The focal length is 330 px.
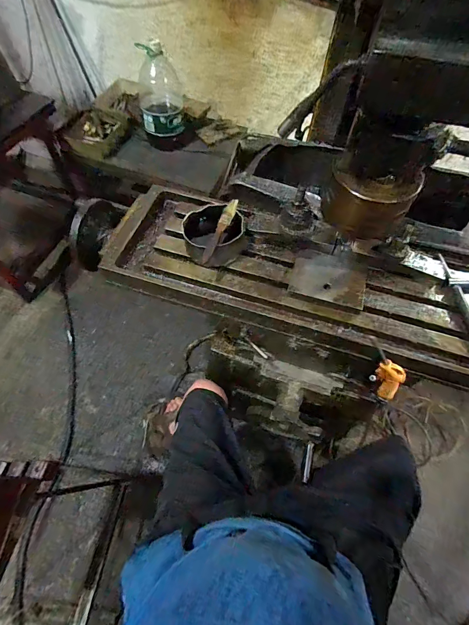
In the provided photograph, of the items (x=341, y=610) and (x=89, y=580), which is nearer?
(x=341, y=610)

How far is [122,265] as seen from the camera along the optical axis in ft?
2.028

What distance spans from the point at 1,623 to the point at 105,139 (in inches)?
70.53

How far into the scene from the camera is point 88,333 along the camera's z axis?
4.867 feet

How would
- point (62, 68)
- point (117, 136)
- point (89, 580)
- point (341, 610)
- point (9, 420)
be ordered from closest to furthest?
point (341, 610) < point (89, 580) < point (9, 420) < point (117, 136) < point (62, 68)

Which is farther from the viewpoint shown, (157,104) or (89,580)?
(157,104)

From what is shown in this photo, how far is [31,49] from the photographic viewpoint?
1.591m

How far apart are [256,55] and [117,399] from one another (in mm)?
1591

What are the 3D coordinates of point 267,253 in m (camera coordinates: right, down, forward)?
(0.064, -0.114, 0.628)

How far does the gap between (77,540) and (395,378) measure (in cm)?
118.9

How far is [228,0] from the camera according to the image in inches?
51.81

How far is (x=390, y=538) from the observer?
21.51 inches

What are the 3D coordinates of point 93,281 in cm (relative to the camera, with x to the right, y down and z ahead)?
(-69.5, -15.1, 160.5)

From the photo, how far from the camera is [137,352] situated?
1.454m

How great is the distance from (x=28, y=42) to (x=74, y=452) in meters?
1.900

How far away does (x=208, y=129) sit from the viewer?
1.500m

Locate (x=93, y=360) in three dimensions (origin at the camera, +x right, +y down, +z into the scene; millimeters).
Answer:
(-611, 210, 1411)

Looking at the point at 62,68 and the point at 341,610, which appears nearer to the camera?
the point at 341,610

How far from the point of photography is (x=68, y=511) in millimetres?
1136

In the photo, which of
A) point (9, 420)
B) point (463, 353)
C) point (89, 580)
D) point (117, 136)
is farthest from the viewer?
point (117, 136)

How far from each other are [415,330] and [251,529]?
1.347 feet

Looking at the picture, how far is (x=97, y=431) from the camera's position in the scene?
1277 mm

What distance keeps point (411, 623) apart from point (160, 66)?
2.154m
